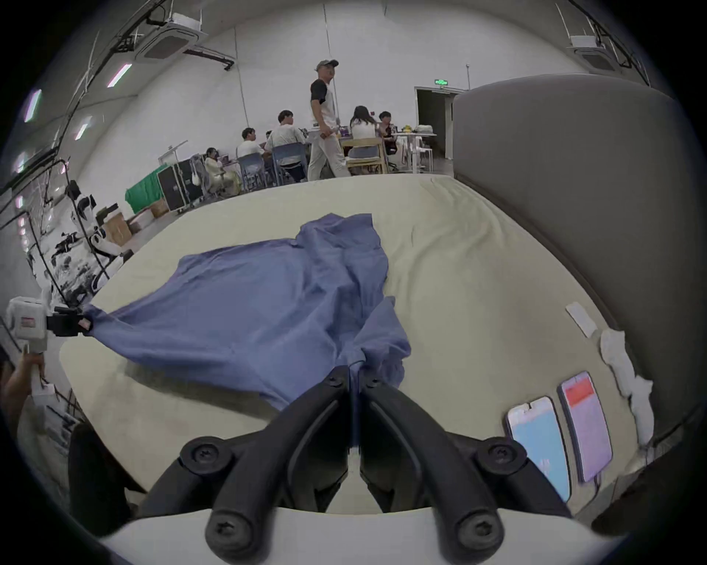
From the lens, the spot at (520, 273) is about 36.9 centimetres away.
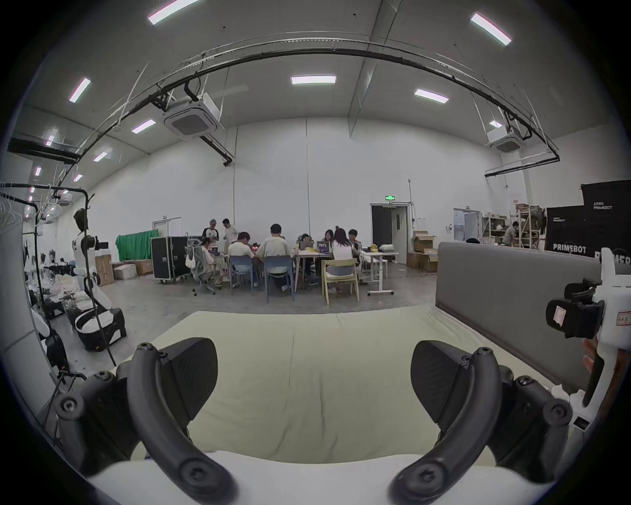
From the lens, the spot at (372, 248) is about 339.1 centimetres away.
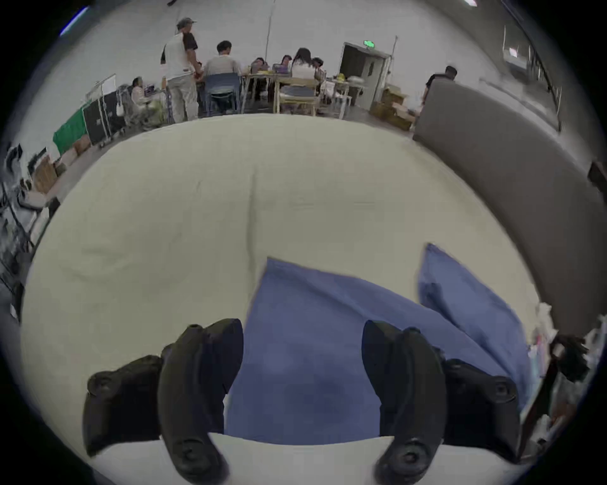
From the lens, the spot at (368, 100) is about 466.0 centimetres away.
